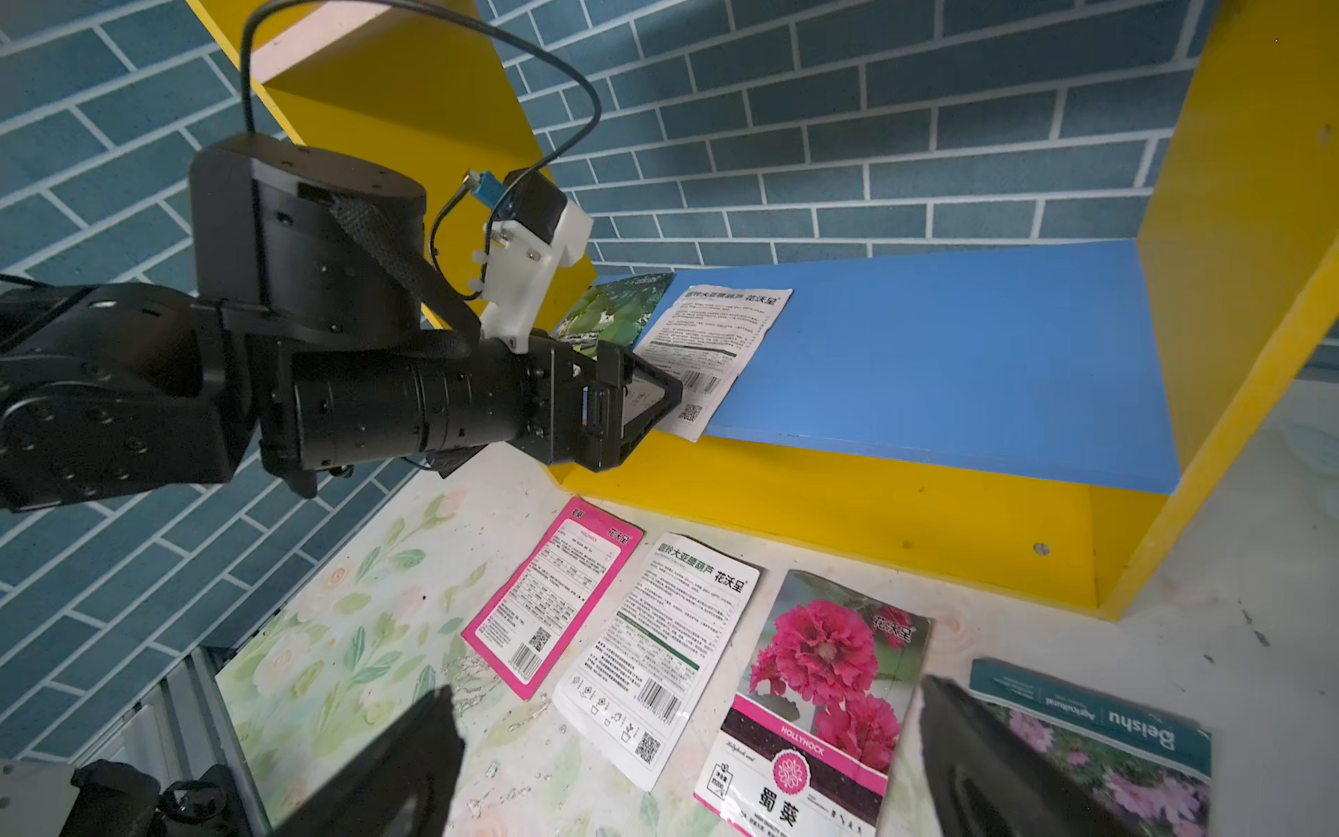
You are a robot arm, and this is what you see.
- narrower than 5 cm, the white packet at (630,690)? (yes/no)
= No
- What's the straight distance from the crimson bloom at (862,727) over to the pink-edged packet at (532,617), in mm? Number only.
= 303
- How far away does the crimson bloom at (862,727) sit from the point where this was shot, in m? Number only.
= 0.321
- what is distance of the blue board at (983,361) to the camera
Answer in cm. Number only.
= 30.6
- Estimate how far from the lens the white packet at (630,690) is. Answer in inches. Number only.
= 15.2
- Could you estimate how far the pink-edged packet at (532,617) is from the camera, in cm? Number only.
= 46.1
